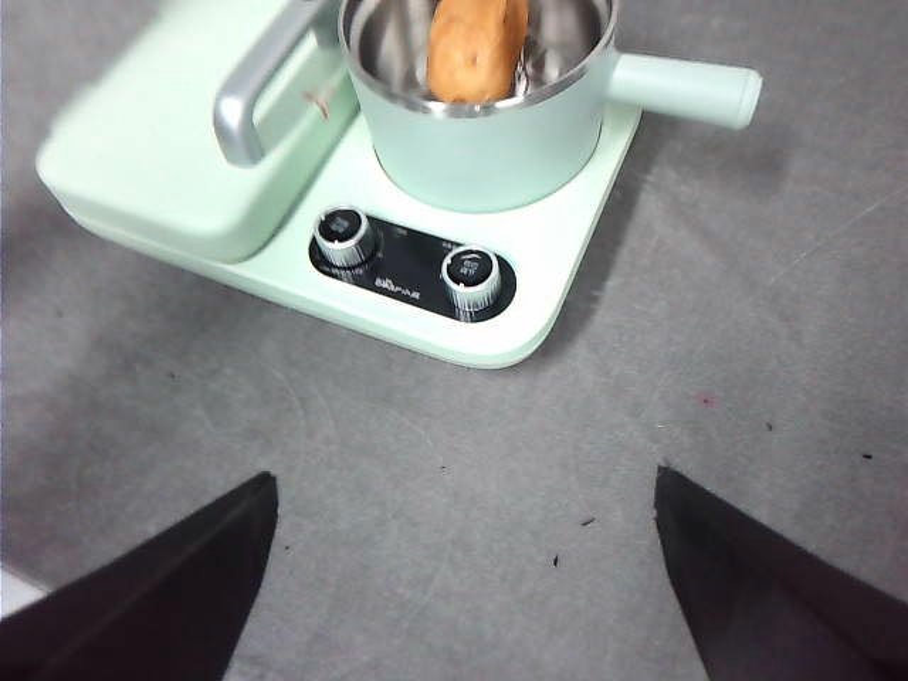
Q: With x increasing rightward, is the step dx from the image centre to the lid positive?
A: no
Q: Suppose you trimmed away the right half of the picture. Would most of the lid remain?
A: yes
